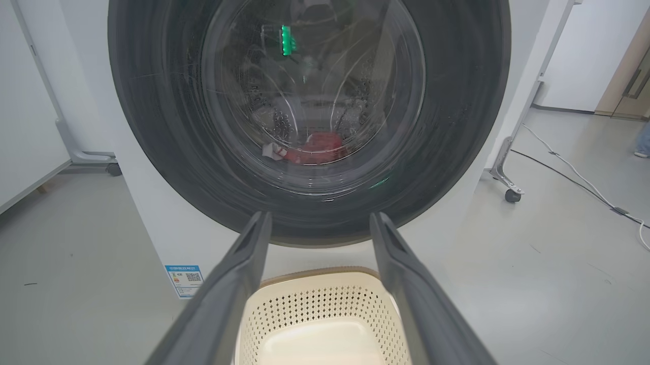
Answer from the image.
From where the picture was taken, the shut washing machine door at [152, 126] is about twenty-nine centimetres away.
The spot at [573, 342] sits fifty-two centimetres from the camera.
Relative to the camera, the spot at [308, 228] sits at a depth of thirty-nine centimetres.
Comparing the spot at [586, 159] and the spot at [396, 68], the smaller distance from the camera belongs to the spot at [396, 68].
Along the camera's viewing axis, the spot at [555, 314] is fifty-eight centimetres out.
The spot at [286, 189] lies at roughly forty centimetres from the camera.
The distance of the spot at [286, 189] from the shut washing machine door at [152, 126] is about nineteen centimetres.
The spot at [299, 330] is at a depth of fifty-one centimetres.
